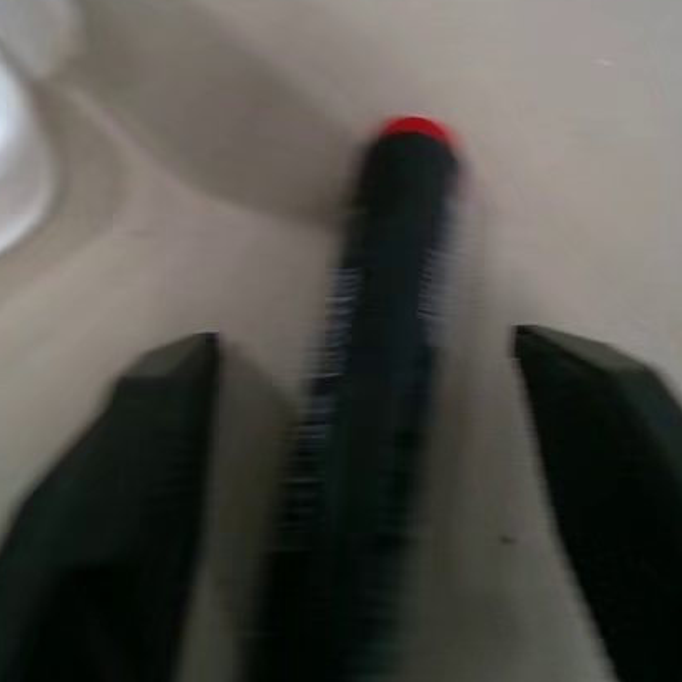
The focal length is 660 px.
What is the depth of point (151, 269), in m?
0.106
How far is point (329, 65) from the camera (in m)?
0.127
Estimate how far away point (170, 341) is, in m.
0.101
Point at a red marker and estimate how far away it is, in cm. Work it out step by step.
Position in the image: (374, 329)
Endpoints: (311, 398), (430, 421)
Span in the image = sqrt((430 - 311)^2 + (421 - 398)^2) = 121 px
True span ≈ 1.7 cm
Depth = focal length * true span / span in the image = 660 * 1.7 / 121 = 9.3 cm
